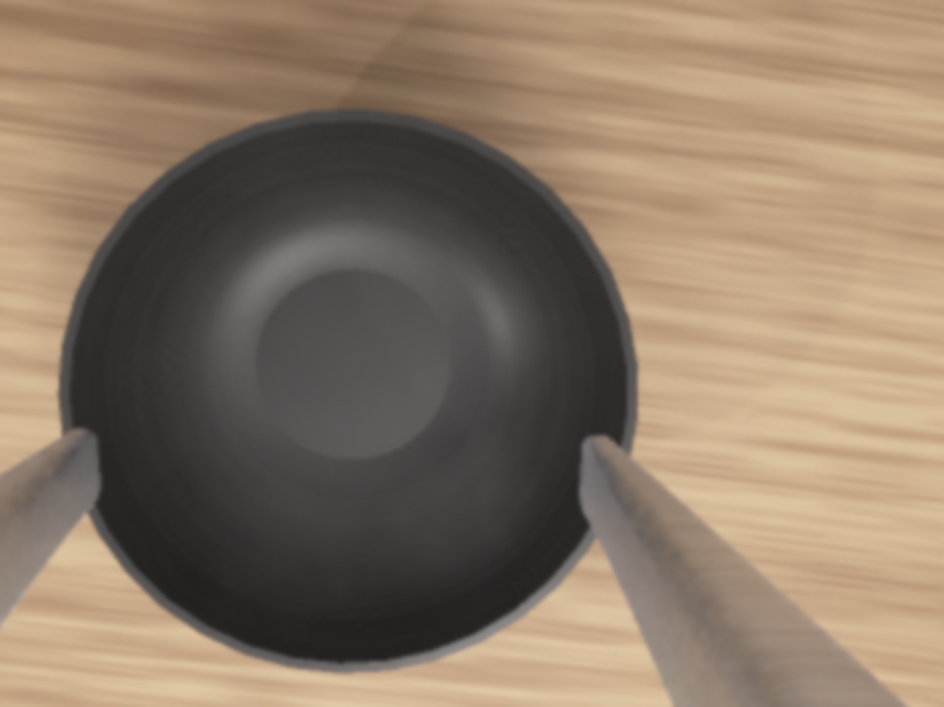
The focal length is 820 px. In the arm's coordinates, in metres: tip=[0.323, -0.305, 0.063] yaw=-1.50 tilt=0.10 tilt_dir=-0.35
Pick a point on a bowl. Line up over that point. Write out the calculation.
Bowl: at (347, 389)
Going straight down, the gripper lands at: (350, 336)
Error right in the image: about 0.000 m
Error up in the image: about -0.018 m
Image right, in the arm's axes = (cos(yaw), sin(yaw)) = (cos(-1.50), sin(-1.50)) = (0.071, -0.997)
Image up, in the arm's axes = (-sin(yaw), cos(yaw)) = (0.997, 0.071)
Move = error right * image right + error up * image up = 0.000 * (0.071, -0.997) + (-0.018) * (0.997, 0.071) = (-0.018, -0.001) m
New position = tip + move = (0.323, -0.305) + (-0.018, -0.001) = (0.305, -0.306) m
Length of the move = sqrt((-0.018)^2 + (-0.001)^2) = 0.018 m
Lined up before moving (within 0.02 m)? 0.018 < 0.02, so yes
